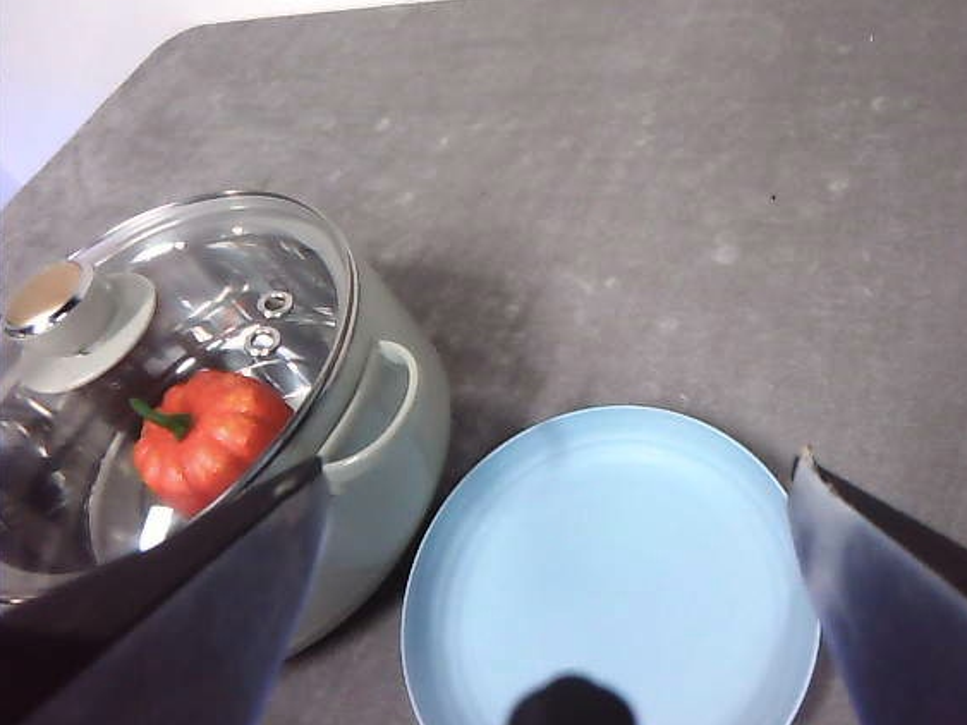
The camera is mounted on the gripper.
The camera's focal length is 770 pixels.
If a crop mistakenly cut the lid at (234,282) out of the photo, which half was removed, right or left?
Left.
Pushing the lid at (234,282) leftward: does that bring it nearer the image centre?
No.
